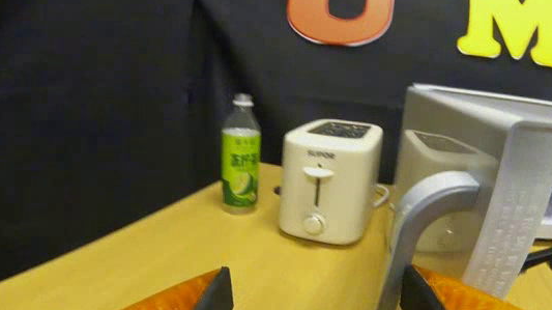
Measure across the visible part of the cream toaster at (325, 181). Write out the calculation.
Physical size ≈ 12.3 cm
Endpoints: (282, 177), (376, 187)
Size in pixels = √((376 − 282)² + (187 − 177)²) = 95 px
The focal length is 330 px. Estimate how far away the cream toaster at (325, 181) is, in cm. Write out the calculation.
Depth = focal length × physical size / size in pixels = 330 × 12.3 / 95 = 42.7 cm
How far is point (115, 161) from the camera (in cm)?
70.5
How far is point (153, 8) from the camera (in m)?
0.73
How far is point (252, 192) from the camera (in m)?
0.50
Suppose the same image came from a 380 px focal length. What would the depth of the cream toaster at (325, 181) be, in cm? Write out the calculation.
Depth = focal length × physical size / size in pixels = 380 × 12.3 / 95 = 49.2 cm
